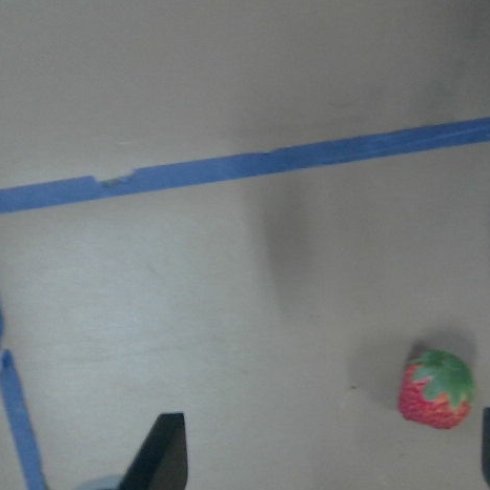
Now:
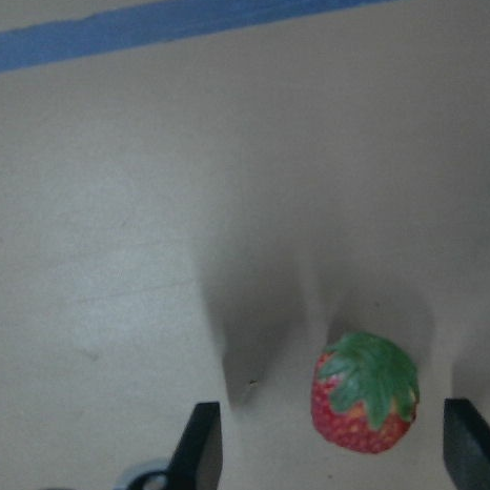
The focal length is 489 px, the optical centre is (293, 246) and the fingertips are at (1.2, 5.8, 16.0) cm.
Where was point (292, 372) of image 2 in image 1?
[382, 379]
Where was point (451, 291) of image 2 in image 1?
[487, 323]
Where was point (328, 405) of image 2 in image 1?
[420, 396]
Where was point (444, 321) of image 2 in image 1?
[482, 342]
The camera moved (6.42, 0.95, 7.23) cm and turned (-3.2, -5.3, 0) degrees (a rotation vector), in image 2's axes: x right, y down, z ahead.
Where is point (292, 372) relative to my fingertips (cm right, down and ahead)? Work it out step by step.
Match in image 1: (382, 379)
Lens distortion: small
Corrected for the turn = (382, 379) rotated by (3.2, 5.3, 0) degrees = (428, 353)
Shift in x = 428 - 292 = 136 px
Pixels from centre = 428 - 293 = 135 px
Depth = (focal length · move right - pixels from centre · move ahead) / shift = (489 · 6.42 - 135 · 7.23) / 136 = (3139.38 - 976.05) / 136 = 2163.33 / 136 = 15.9 cm
Right of the camera = (x - centre x) · depth / focal length = (292 - 293) · 15.9 / 489 = 0.0 cm
Down from the camera = (y - centre y) · depth / focal length = (372 - 246) · 15.9 / 489 = 4.1 cm
From the fingertips = (right, down, depth) - fingertips = (0.0, 4.1, 15.9) - (1.2, 5.8, 16.0) = (-1.2, -1.7, -0.1) cm
Between the fingers? maybe
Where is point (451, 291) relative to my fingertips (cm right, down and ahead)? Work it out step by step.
Match in image 1: (487, 323)
Lens distortion: small
Corrected for the turn = (487, 323) rotated by (3.2, 5.3, 0) degrees = (540, 298)
Shift in x = 540 - 451 = 89 px
Pixels from centre = 540 - 293 = 247 px
Depth = (focal length · move right - pixels from centre · move ahead) / shift = (489 · 6.42 - 247 · 7.23) / 89 = (3139.38 - 1785.81) / 89 = 1353.57 / 89 = 15.2 cm
Right of the camera = (x - centre x) · depth / focal length = (451 - 293) · 15.2 / 489 = 4.9 cm
Down from the camera = (y - centre y) · depth / focal length = (291 - 246) · 15.2 / 489 = 1.4 cm
From the fingertips = (right, down, depth) - fingertips = (4.9, 1.4, 15.2) - (1.2, 5.8, 16.0) = (3.7, -4.4, -0.8) cm
Between the fingers? no
